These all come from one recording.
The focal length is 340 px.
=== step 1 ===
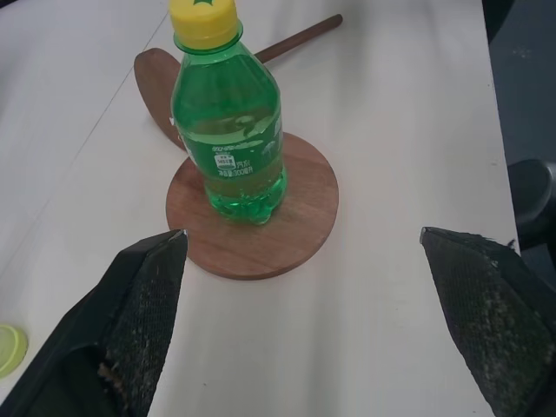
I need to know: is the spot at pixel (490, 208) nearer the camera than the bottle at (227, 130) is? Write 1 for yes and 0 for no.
0
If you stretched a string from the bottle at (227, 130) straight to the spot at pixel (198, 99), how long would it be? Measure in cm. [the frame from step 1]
2.1 centimetres
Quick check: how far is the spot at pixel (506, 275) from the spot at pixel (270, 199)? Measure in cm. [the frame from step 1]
19.2 centimetres
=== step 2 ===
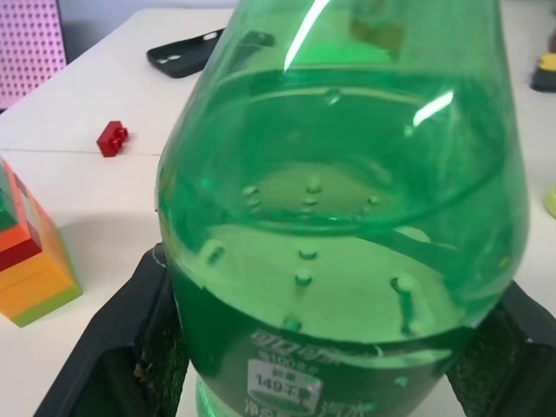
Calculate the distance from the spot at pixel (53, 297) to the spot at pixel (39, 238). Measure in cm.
3.6 centimetres
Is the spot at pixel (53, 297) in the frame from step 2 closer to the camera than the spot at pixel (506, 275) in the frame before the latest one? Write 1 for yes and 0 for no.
0
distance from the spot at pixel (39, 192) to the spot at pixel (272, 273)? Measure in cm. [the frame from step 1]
23.5 centimetres
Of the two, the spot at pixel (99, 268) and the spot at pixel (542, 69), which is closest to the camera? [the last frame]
The spot at pixel (99, 268)
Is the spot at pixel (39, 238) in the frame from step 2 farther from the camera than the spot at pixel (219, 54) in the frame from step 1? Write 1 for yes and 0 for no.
1
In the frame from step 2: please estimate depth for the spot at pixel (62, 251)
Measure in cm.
21.8 centimetres
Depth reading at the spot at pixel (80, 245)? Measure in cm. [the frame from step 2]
23.2 centimetres
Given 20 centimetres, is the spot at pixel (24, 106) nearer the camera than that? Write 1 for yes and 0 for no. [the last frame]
0
